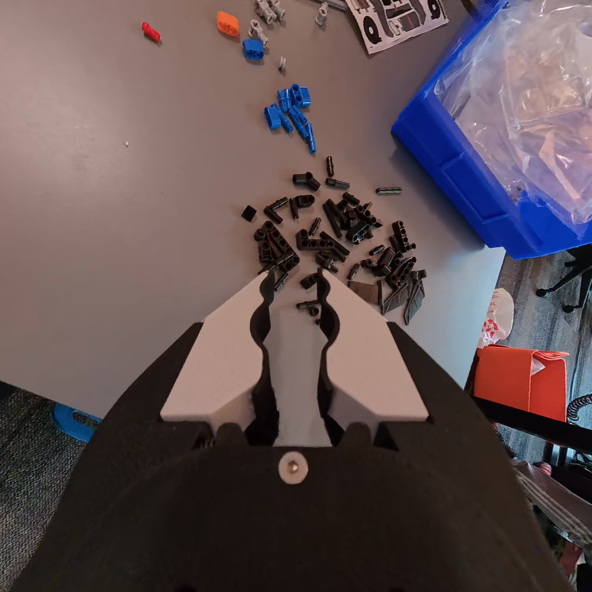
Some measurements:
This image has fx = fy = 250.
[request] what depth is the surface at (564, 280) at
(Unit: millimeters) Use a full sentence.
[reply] The range from the camera to the surface at (564, 280) is 1723 millimeters.
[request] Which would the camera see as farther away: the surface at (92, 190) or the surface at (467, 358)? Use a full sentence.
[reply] Of the surface at (92, 190) and the surface at (467, 358), the one farther from the camera is the surface at (467, 358).
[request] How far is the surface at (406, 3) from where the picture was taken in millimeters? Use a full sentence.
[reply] The z-distance from the camera to the surface at (406, 3) is 275 millimeters.
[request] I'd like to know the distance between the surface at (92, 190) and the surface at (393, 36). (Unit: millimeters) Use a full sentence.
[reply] The vector from the surface at (92, 190) to the surface at (393, 36) has a length of 329 millimeters.
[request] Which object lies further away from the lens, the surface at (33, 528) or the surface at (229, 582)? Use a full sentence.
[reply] Of the surface at (33, 528) and the surface at (229, 582), the one sitting further away is the surface at (33, 528).
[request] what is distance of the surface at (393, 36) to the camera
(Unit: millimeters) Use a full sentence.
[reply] In camera coordinates, the surface at (393, 36) has a depth of 263 millimeters.
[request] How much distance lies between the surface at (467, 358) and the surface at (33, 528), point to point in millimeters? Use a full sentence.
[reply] Taking depth into account, the surface at (467, 358) and the surface at (33, 528) are 1119 millimeters apart.
